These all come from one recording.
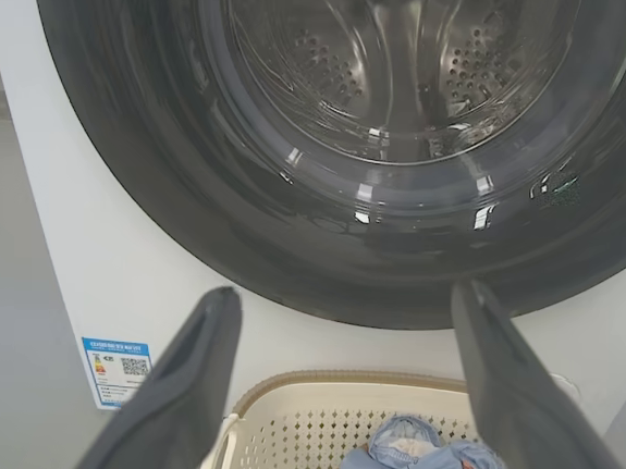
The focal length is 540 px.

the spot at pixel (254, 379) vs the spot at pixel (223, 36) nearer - The spot at pixel (223, 36)
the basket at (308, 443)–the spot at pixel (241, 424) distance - 0.101 m
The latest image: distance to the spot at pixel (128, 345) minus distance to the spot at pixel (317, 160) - 0.111 m
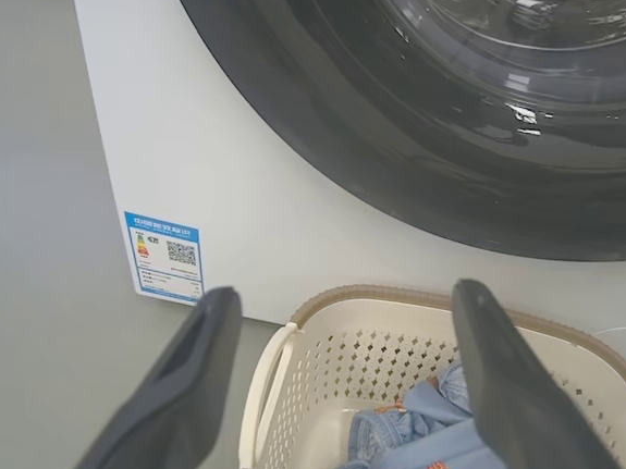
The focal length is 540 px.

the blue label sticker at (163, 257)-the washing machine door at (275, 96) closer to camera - The washing machine door
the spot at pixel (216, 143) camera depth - 0.390 m
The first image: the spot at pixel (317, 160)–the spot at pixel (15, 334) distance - 0.510 m
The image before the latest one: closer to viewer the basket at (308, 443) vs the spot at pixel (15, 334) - The basket at (308, 443)
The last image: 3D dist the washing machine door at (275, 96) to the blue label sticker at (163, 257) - 0.237 m
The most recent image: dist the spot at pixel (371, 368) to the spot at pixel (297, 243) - 0.131 m
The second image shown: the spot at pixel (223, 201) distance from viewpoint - 0.431 m
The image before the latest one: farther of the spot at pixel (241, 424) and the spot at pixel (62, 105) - The spot at pixel (241, 424)
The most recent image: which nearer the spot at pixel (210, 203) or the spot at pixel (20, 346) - The spot at pixel (210, 203)
